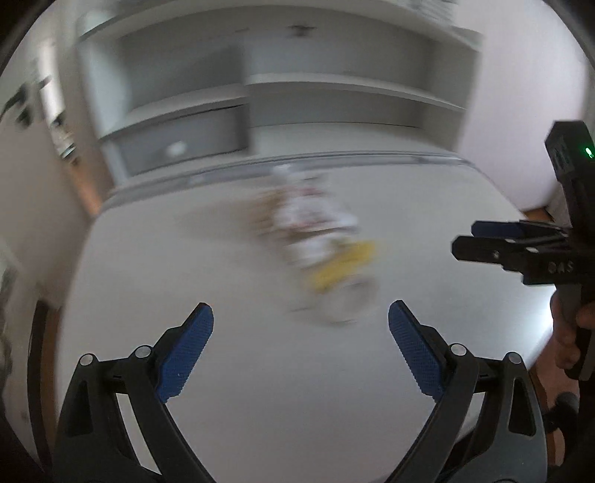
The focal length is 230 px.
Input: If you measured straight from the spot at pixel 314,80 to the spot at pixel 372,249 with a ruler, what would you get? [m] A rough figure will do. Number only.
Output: 0.28
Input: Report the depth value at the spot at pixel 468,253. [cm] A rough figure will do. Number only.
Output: 13
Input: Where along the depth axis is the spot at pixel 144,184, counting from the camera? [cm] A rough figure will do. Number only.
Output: 31
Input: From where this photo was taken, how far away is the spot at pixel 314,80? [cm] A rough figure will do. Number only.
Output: 30
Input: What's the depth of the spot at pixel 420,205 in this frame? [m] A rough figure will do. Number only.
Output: 0.29
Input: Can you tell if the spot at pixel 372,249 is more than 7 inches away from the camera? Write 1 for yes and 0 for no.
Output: 1
